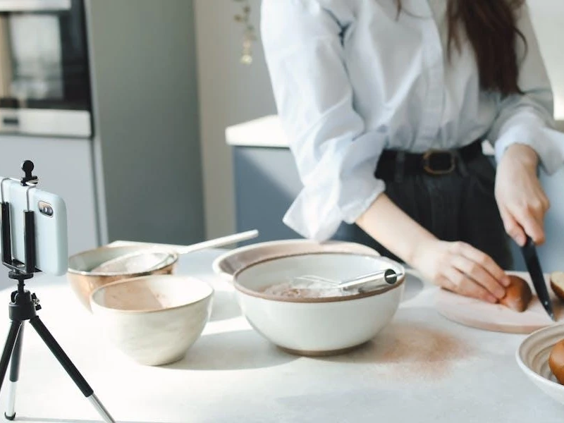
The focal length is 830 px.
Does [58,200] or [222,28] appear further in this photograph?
[222,28]

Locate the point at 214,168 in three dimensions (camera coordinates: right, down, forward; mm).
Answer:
(-255, -162, 3160)

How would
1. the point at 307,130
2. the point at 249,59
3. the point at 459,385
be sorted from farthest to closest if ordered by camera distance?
the point at 249,59 → the point at 307,130 → the point at 459,385

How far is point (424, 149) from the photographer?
1.50 metres

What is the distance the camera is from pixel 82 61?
2545 mm

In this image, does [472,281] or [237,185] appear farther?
[237,185]

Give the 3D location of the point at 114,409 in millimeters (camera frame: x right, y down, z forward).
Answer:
(-167, 197, 833)

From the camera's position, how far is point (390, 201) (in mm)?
1324

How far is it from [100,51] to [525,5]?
4.62 feet

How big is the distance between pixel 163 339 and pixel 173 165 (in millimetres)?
2122

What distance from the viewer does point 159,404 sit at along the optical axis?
0.84m

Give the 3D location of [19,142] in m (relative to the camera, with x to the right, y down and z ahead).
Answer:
(-0.84, -0.22, 2.68)

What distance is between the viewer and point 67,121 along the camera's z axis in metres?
2.58

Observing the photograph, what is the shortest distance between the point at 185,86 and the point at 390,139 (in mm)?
1660

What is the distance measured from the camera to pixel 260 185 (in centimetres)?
245

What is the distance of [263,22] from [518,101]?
0.51 metres

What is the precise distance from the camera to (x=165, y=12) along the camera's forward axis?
2.83m

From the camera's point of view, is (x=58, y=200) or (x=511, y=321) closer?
(x=58, y=200)

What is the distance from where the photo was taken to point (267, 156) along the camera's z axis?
7.99 feet

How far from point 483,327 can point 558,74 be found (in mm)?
1796

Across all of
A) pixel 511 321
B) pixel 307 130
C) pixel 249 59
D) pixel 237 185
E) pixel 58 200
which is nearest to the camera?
pixel 58 200

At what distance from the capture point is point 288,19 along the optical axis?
4.45 feet

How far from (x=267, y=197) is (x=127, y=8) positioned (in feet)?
2.53
